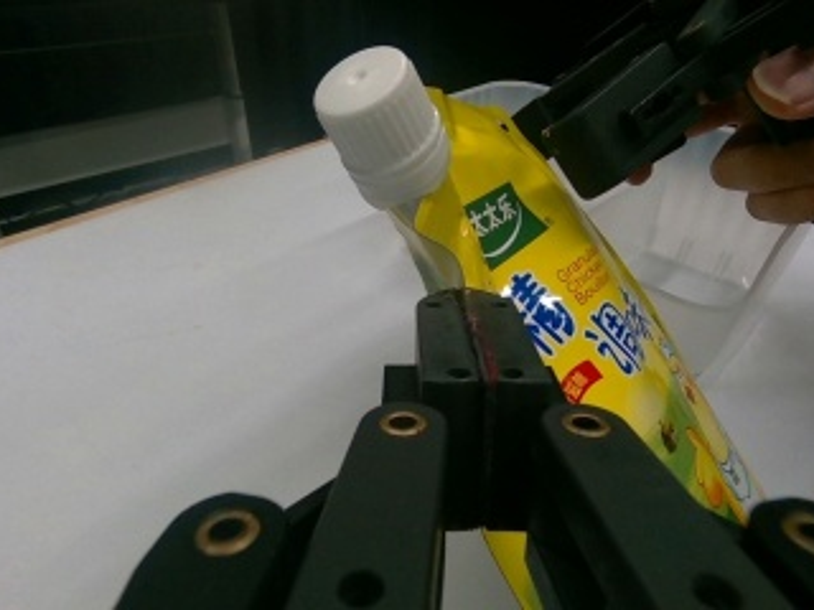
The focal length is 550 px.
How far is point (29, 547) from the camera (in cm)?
20.7
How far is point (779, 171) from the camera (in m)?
0.20
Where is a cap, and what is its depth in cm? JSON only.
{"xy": [380, 123], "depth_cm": 12.0}
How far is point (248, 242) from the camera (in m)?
0.40
